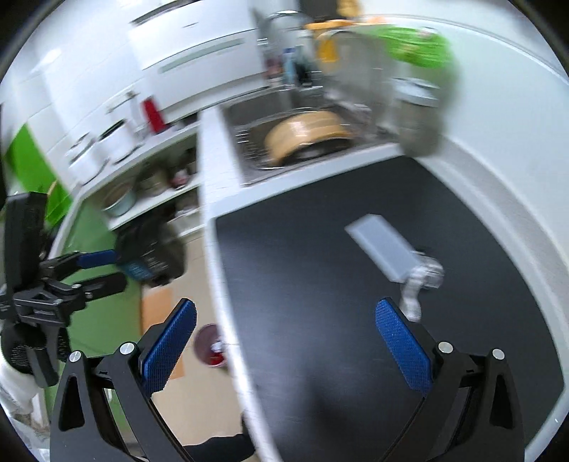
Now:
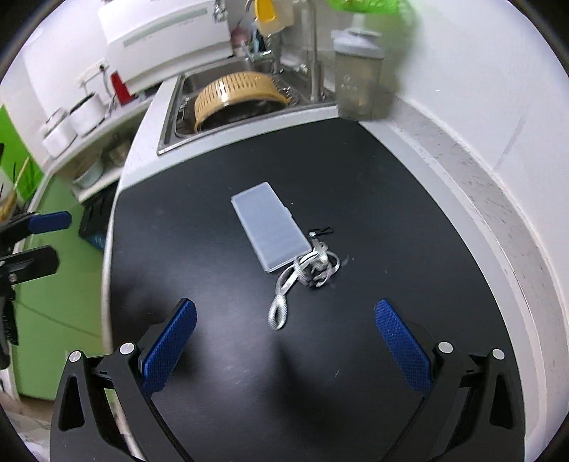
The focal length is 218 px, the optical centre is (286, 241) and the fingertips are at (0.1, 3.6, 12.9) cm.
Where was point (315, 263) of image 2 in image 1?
[427, 273]
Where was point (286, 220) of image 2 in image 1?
[399, 243]
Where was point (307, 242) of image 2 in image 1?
[416, 259]
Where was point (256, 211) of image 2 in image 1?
[374, 238]
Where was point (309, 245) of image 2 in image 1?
[419, 261]
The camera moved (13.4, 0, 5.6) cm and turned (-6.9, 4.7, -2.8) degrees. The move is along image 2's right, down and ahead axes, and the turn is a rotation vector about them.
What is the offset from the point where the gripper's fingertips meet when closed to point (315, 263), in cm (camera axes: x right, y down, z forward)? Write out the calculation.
In image 1: (427, 273)
Lens distortion: too large to triangulate
Depth ≈ 19.7 cm
Right of the camera = (x - centre x) × depth / focal length = (315 - 286) × 19.7 / 218 = 2.6 cm
Down from the camera = (y - centre y) × depth / focal length = (263 - 241) × 19.7 / 218 = 2.0 cm
From the fingertips = (right, down, depth) - fingertips = (2.6, 2.0, 19.7) - (0.1, 3.6, 12.9) = (2.5, -1.6, 6.8) cm
If I closed now, would that point be between the fingertips? no
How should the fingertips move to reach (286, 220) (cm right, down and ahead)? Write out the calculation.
In image 1: (399, 243)
Lens distortion: too large to triangulate
Depth ≈ 22.7 cm
Right of the camera = (x - centre x) × depth / focal length = (286 - 286) × 22.7 / 218 = 0.0 cm
Down from the camera = (y - centre y) × depth / focal length = (220 - 241) × 22.7 / 218 = -2.2 cm
From the fingertips = (right, down, depth) - fingertips = (0.0, -2.2, 22.7) - (0.1, 3.6, 12.9) = (-0.1, -5.8, 9.8) cm
If I closed now, would that point be between the fingertips? no
